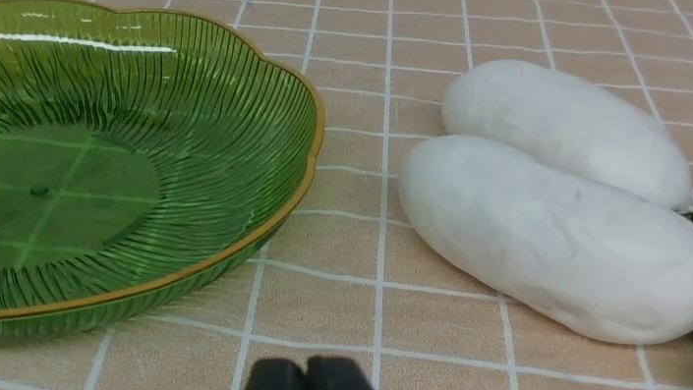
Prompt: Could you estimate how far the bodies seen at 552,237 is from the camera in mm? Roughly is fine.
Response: 338 mm

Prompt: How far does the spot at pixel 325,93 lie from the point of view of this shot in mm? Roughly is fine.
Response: 498 mm

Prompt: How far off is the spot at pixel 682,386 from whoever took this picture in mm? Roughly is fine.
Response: 335 mm

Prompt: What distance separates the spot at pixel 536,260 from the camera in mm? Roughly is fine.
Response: 341 mm

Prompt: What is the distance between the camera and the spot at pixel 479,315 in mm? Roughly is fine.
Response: 355 mm

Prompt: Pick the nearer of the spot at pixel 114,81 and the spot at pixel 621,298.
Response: the spot at pixel 621,298

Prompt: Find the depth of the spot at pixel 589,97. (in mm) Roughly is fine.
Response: 412 mm

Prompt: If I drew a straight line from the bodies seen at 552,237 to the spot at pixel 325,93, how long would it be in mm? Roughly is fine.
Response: 196 mm

